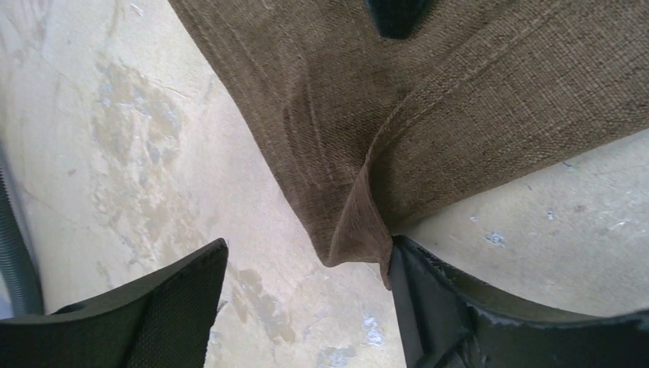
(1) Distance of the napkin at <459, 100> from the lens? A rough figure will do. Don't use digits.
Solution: one hundred fifteen millimetres
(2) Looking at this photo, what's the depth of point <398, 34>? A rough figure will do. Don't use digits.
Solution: one hundred twenty millimetres
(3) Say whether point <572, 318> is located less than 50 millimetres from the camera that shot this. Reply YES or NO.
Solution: NO
